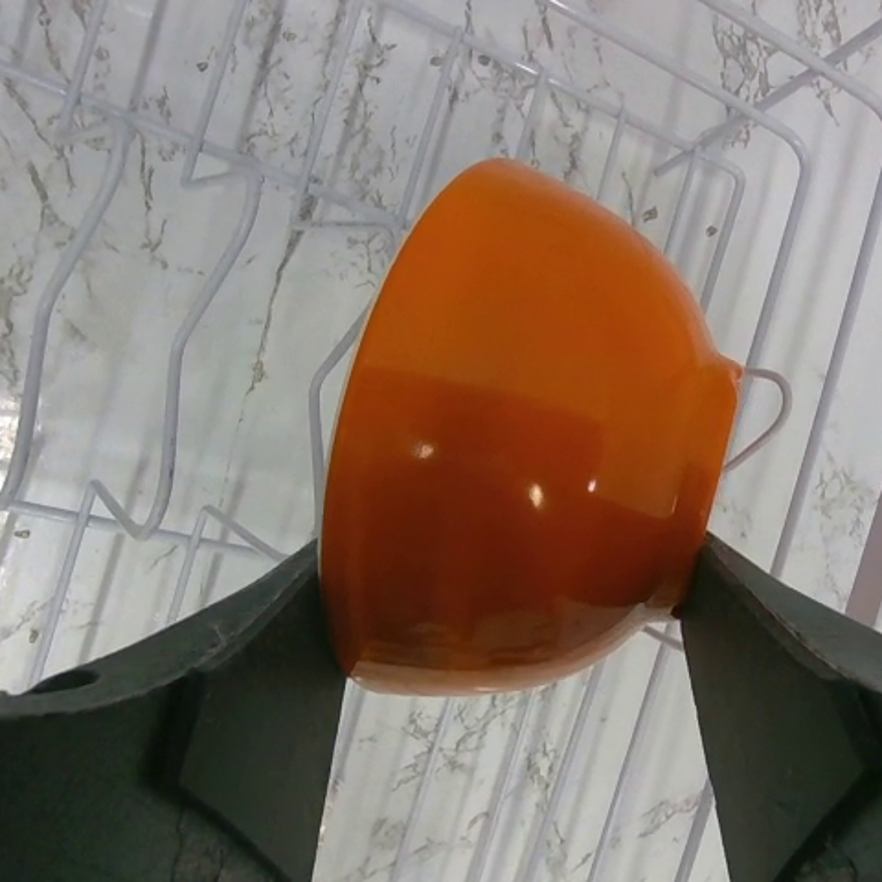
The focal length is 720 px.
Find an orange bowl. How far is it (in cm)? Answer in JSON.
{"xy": [539, 405], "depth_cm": 11.0}
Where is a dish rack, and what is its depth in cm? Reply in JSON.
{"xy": [208, 175], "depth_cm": 22.2}
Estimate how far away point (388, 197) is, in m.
0.239
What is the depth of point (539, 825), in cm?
28.2
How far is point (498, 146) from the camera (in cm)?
25.0
